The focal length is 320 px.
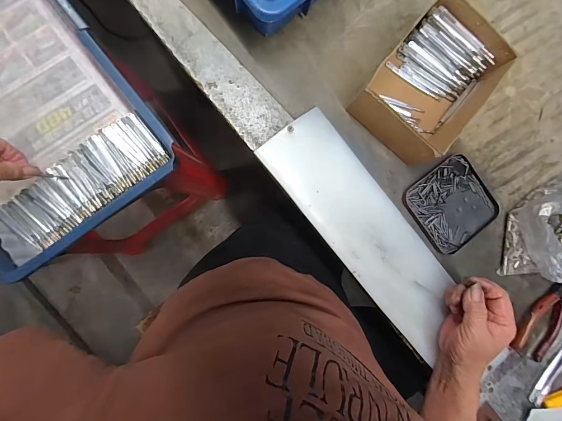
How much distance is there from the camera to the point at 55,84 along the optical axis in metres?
0.510

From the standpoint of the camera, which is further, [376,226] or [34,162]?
[34,162]

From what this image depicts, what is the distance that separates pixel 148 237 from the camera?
865 mm

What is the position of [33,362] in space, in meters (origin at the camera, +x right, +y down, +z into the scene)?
(-0.162, 0.100, 0.220)

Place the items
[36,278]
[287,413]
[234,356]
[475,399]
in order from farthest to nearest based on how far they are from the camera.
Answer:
[36,278], [475,399], [234,356], [287,413]

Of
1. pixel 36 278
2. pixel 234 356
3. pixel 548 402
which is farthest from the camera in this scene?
pixel 36 278

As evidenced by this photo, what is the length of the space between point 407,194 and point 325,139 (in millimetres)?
125

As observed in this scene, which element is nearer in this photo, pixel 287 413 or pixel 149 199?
pixel 287 413

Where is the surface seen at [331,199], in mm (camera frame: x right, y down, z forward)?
(62, -13, 372)

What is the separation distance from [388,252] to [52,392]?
0.326 m

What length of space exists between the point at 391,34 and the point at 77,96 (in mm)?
470

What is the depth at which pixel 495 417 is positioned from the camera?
383 millimetres

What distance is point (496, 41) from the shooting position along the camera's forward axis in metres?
0.335

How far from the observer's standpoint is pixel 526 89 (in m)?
0.403

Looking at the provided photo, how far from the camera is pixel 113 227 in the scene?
97.7 centimetres

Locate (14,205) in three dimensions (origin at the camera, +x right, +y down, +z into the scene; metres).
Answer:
(-0.384, -0.007, 0.487)

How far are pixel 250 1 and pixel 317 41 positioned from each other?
10.9 cm

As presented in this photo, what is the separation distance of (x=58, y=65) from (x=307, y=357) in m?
0.557

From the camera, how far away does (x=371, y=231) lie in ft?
1.227

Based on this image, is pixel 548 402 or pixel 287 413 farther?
pixel 548 402

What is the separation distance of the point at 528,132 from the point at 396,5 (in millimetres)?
242

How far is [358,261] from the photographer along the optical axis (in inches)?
14.70

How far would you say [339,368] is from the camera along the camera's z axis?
26.1 centimetres
